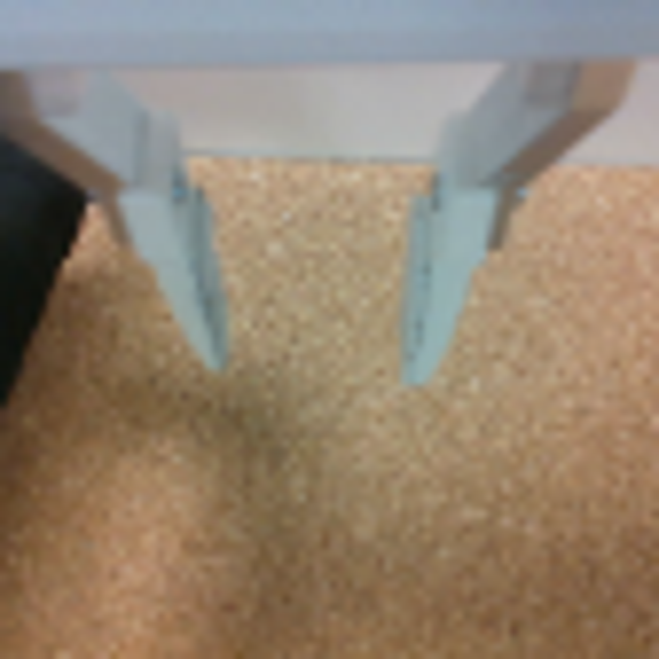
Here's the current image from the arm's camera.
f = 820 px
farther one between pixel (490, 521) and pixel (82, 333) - pixel (82, 333)
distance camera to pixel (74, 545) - 29.4 cm
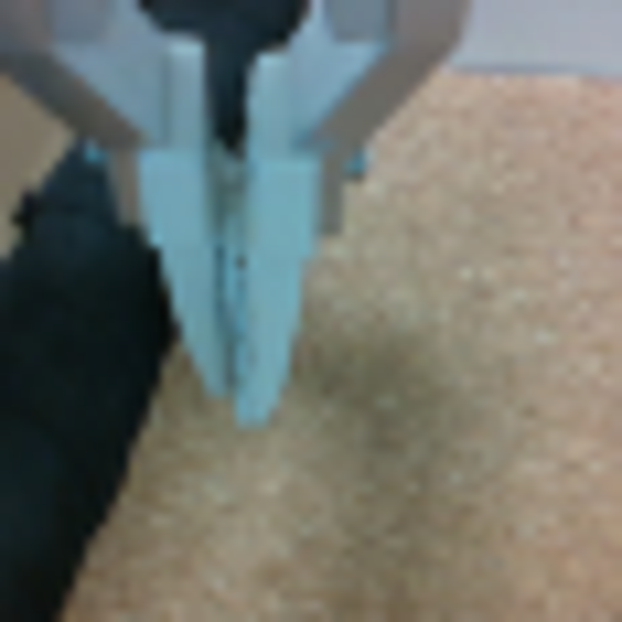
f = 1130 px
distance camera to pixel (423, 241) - 38.0 cm
